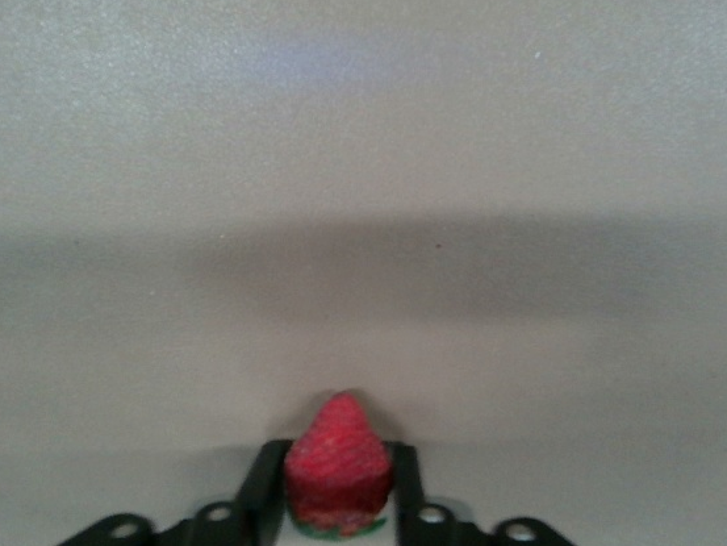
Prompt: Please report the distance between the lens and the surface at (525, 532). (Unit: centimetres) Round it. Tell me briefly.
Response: The surface at (525, 532) has a depth from the camera of 11 centimetres.

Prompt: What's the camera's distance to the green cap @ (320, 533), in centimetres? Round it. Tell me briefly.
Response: Measured from the camera, the green cap @ (320, 533) is 14 centimetres away.

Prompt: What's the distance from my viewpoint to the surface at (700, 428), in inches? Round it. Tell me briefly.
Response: Looking through the camera, the surface at (700, 428) is about 6 inches away.

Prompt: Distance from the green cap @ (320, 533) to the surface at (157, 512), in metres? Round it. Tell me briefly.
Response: The green cap @ (320, 533) lies at a distance from the surface at (157, 512) of about 0.06 metres.

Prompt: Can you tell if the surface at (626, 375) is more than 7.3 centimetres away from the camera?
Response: Yep.

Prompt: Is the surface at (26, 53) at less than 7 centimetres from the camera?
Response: Nope.

